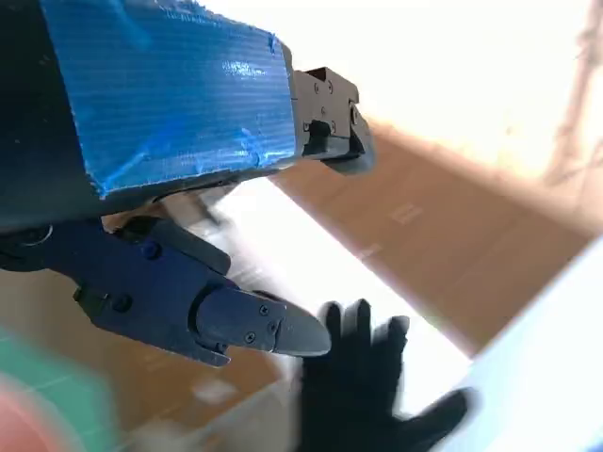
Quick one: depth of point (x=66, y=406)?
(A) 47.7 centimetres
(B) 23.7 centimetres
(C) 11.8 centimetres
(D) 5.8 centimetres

A

